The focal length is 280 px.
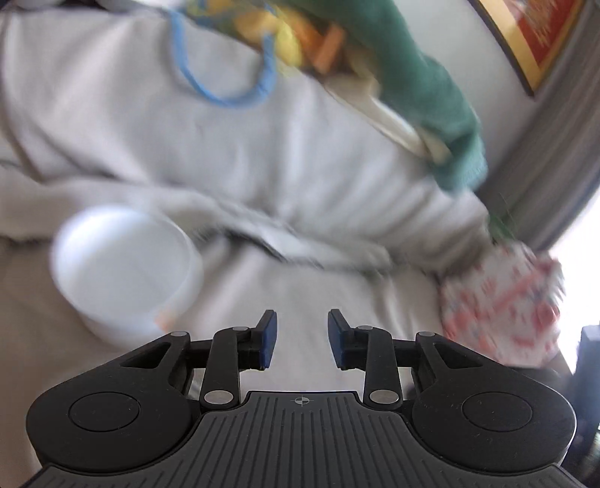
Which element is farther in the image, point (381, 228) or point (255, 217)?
point (381, 228)

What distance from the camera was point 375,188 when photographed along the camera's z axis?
55.5 cm

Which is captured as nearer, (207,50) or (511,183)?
(207,50)

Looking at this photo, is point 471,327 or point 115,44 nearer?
point 115,44

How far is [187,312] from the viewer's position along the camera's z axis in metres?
0.304

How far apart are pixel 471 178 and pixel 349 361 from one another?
1.945 feet

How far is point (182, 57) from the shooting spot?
0.290m

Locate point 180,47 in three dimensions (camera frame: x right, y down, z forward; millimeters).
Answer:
(-164, -272, 284)

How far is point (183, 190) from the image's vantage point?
419 mm

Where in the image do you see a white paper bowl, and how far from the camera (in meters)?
(125,273), 0.281 meters

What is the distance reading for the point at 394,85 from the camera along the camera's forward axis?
1.272ft

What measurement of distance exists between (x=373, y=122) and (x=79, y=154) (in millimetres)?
487

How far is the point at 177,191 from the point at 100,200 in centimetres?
12.9

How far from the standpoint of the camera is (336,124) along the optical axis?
0.444 meters

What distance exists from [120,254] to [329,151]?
1.203 ft

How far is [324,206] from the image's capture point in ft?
1.781

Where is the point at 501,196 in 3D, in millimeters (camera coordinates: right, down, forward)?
(844, -215, 950)

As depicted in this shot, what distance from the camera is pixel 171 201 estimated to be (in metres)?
0.400
